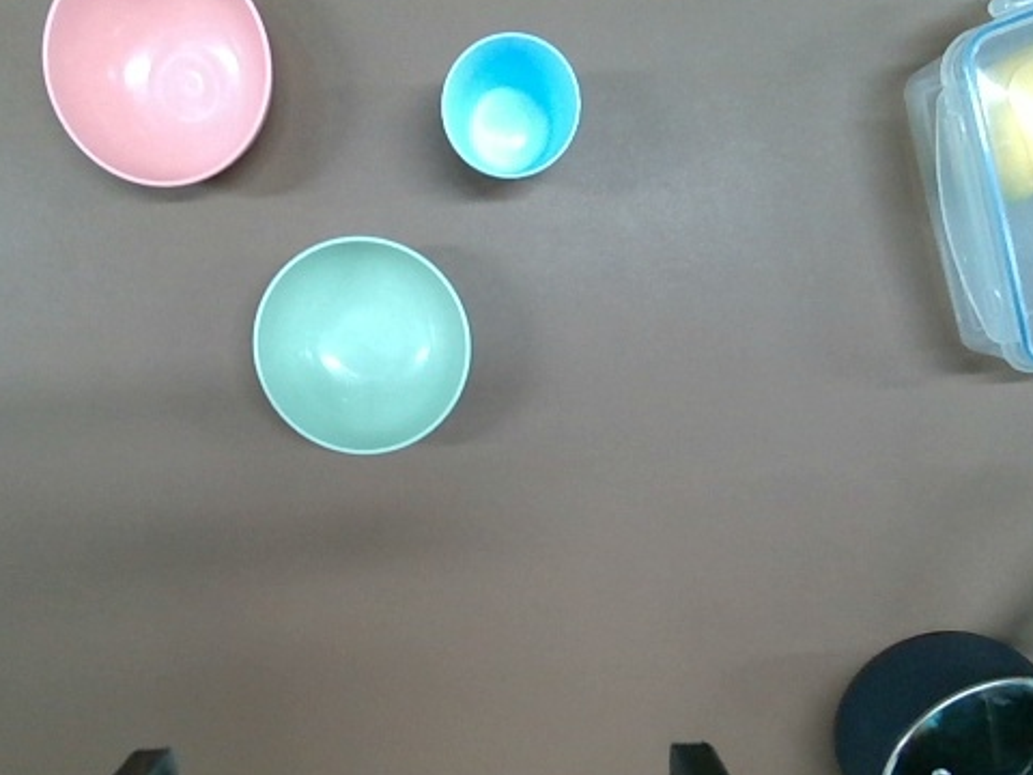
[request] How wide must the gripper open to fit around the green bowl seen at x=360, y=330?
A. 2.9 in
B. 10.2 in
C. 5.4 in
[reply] C
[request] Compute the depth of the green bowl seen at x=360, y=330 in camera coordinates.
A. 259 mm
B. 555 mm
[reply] B
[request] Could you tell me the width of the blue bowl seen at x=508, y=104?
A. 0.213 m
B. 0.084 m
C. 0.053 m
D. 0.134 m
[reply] B
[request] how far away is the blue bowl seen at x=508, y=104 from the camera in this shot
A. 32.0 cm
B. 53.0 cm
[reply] B
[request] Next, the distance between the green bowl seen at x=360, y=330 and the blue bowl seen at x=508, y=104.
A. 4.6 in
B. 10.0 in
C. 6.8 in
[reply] C
